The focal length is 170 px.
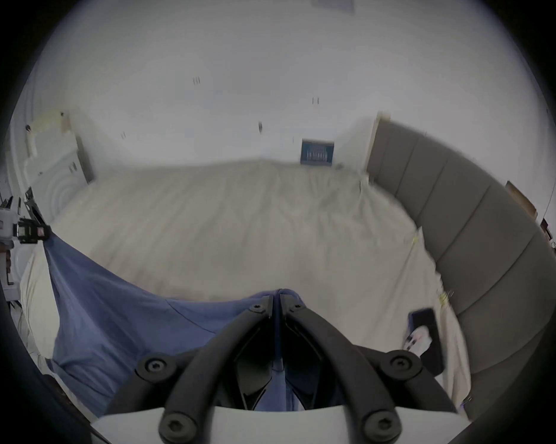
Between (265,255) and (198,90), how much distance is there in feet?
2.914

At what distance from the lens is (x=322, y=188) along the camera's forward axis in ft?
2.004

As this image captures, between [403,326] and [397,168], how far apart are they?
539 millimetres

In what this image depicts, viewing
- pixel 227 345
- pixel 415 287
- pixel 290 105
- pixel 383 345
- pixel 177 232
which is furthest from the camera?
pixel 290 105

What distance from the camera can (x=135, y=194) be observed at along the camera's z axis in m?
0.589

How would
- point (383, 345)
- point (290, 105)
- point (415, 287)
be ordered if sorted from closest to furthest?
point (383, 345)
point (415, 287)
point (290, 105)

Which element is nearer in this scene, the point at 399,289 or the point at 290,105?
the point at 399,289

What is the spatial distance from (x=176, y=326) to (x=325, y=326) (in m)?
0.273

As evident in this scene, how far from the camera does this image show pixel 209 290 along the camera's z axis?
0.308m

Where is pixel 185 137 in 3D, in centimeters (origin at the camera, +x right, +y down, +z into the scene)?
(-53.1, -48.5, 80.3)

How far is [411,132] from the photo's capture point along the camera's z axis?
0.413 meters

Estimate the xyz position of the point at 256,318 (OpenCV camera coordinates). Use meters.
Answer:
(-0.011, 0.049, 0.076)

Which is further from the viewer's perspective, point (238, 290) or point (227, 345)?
point (238, 290)

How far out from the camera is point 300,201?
0.539 meters

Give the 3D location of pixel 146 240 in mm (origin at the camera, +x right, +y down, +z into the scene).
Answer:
(-384, 52, 393)

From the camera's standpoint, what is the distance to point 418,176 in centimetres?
40.3

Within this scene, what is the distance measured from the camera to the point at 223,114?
0.732 metres

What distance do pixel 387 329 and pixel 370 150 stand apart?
0.832 metres

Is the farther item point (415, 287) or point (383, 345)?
point (415, 287)

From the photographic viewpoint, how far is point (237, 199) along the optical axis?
551mm

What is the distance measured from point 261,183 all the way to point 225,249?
33.0cm

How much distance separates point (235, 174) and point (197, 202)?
0.237 meters

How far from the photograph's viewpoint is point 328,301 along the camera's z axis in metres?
0.293
